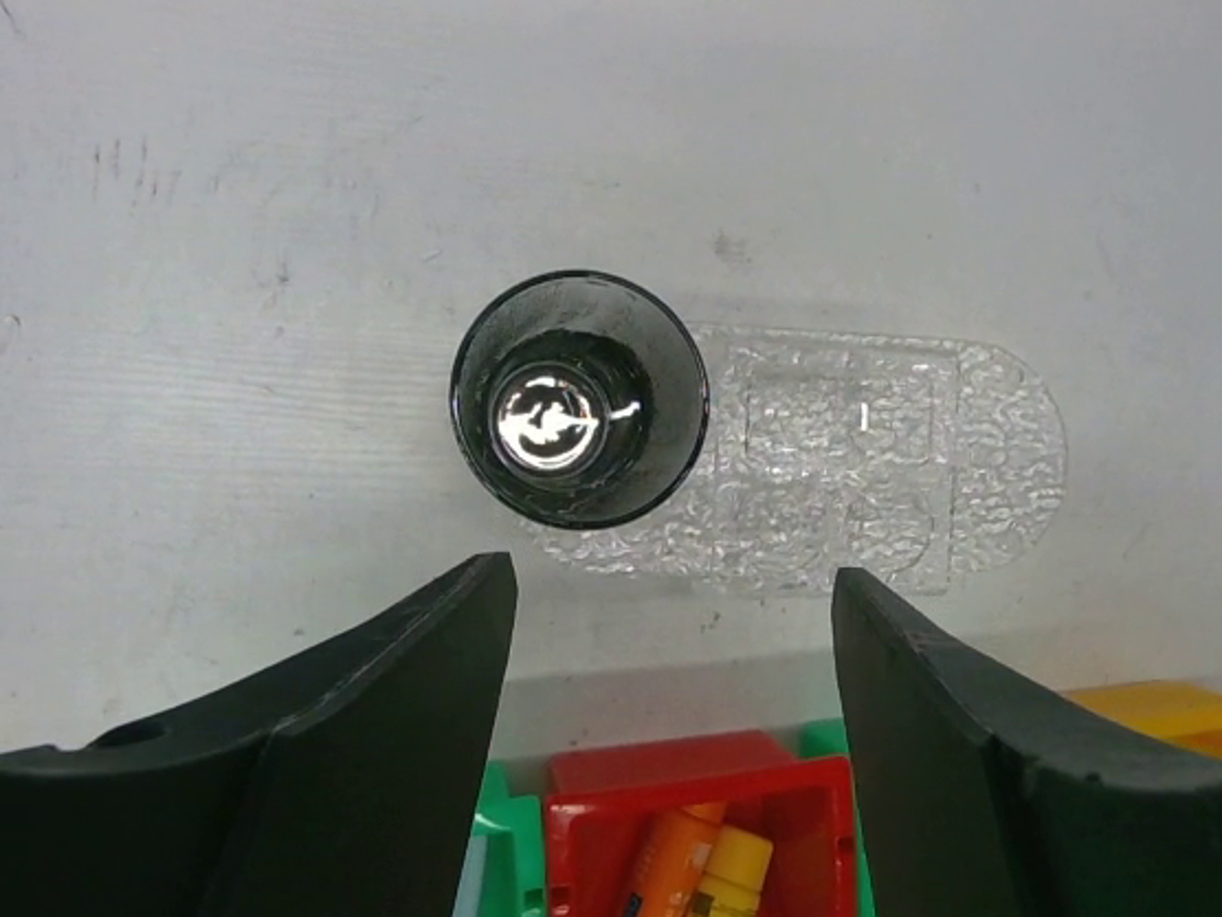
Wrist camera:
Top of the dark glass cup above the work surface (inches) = 4.2
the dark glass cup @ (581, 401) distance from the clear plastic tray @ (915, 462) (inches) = 6.9
